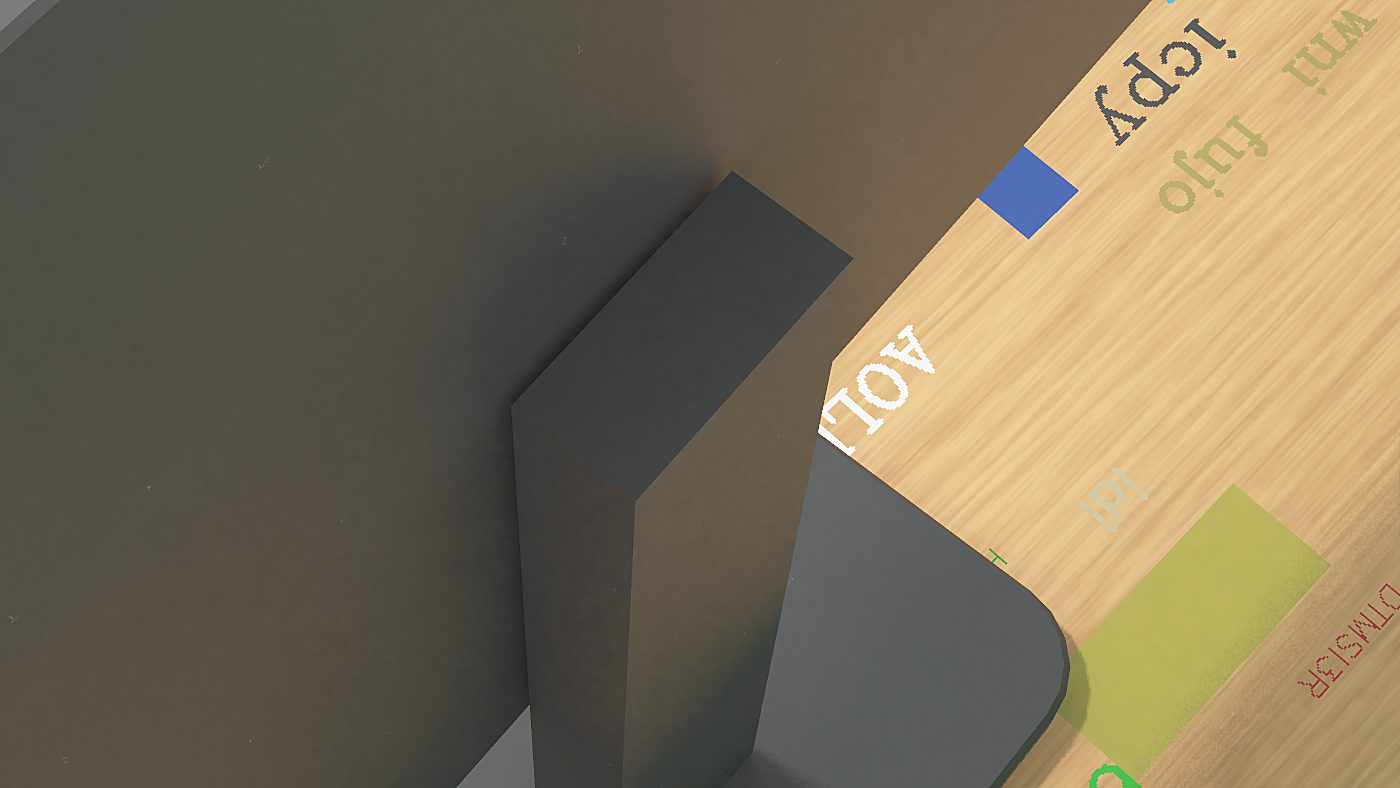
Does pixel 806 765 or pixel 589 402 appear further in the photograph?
pixel 806 765

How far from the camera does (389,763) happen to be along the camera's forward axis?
1.555ft

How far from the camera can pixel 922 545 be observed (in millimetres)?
680

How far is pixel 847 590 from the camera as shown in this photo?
0.673 meters

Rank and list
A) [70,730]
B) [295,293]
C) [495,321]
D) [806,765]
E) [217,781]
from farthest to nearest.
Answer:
1. [806,765]
2. [217,781]
3. [495,321]
4. [70,730]
5. [295,293]

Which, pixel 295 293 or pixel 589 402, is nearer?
pixel 295 293

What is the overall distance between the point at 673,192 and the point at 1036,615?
30.0cm

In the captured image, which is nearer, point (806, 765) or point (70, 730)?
point (70, 730)

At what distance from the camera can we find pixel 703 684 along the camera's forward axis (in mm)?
535

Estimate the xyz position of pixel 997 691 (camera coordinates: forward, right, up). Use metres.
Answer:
(0.663, 0.077, -0.077)

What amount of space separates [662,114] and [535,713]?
0.638 ft

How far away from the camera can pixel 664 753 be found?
54.8 cm

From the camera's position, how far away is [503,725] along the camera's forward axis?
53.0 centimetres

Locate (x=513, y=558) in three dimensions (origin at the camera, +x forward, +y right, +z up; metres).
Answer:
(0.457, -0.033, -0.029)

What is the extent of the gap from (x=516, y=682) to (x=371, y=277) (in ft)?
0.684

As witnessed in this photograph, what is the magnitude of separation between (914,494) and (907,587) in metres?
0.033

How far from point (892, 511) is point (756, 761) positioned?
79mm

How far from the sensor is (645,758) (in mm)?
533

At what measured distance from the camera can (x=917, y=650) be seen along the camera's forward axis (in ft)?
2.189

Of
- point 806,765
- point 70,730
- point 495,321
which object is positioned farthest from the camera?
point 806,765

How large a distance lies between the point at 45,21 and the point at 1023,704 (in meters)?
0.474

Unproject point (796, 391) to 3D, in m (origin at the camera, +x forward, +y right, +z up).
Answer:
(0.435, 0.016, 0.000)

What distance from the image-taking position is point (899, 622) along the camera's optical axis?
0.670 m
